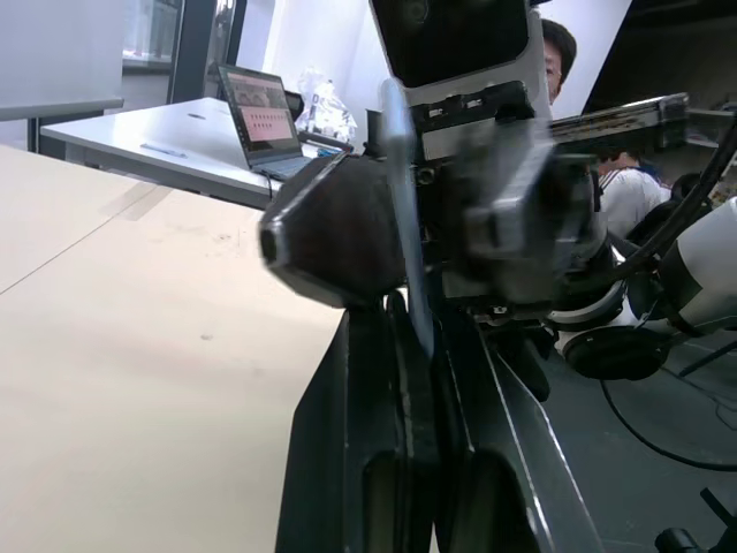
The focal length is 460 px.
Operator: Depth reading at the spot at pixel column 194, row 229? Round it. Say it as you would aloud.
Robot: Fifty-three centimetres
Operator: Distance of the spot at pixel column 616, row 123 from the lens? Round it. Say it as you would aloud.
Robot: Ten centimetres
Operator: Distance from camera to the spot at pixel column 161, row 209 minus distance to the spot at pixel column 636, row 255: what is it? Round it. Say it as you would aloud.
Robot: Thirty-three centimetres
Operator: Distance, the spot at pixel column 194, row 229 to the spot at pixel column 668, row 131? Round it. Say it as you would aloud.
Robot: Fifty-one centimetres
